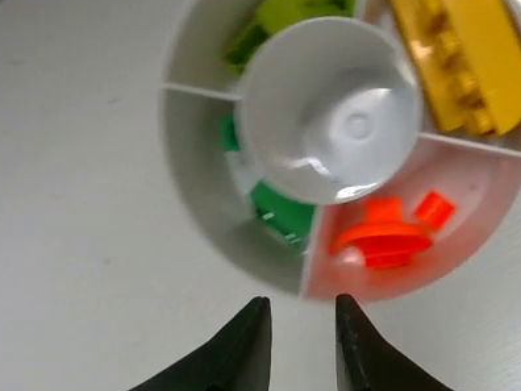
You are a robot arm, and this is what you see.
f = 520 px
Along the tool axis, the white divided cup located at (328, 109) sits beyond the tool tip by 5.5 inches.
